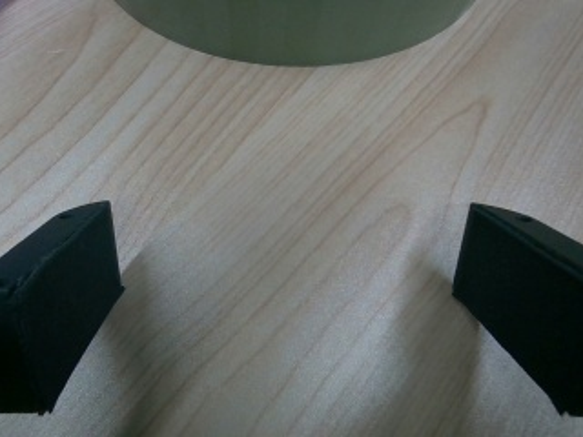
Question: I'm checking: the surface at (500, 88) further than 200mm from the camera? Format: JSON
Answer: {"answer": false}

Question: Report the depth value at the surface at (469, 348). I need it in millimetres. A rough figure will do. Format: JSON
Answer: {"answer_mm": 97}

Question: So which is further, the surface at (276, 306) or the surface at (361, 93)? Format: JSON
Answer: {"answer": "surface at (361, 93)"}

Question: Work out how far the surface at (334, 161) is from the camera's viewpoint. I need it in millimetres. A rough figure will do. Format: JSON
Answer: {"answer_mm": 117}

